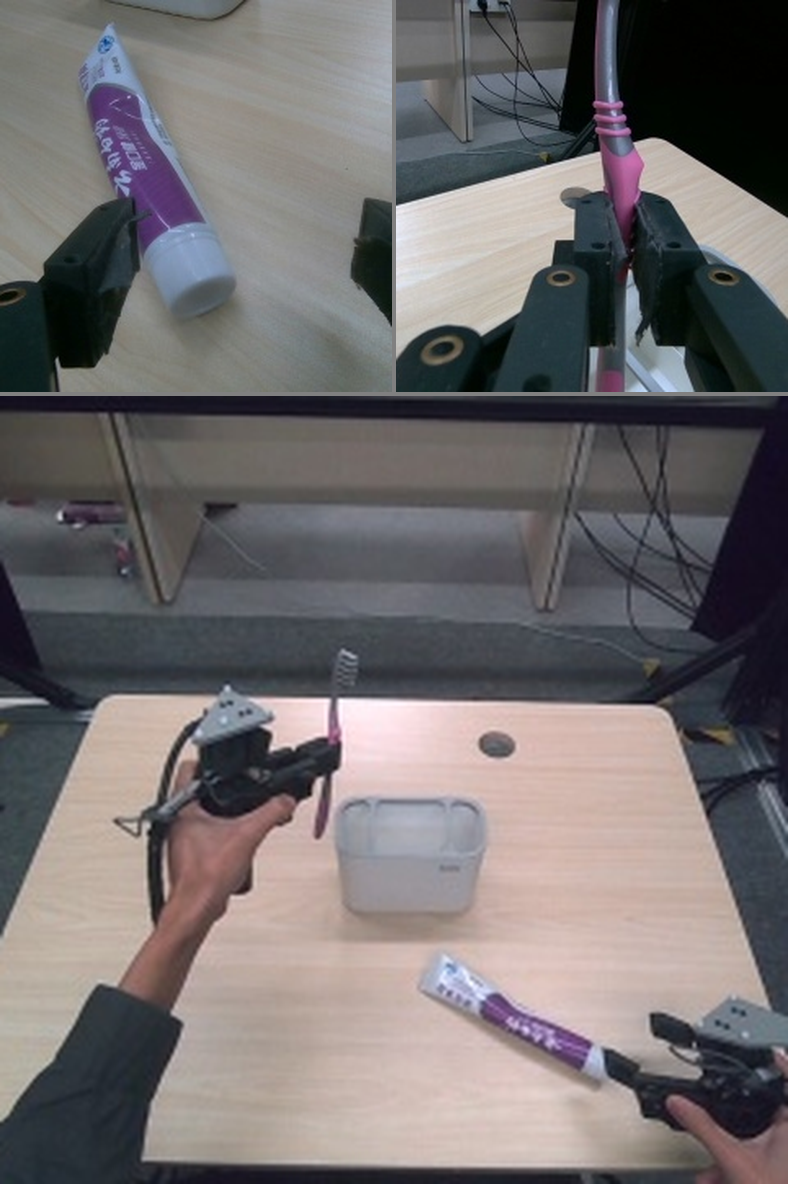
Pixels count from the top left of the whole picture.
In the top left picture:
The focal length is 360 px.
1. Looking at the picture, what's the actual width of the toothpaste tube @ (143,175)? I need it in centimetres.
About 3.1 cm
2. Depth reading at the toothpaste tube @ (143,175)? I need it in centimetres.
About 14.7 cm
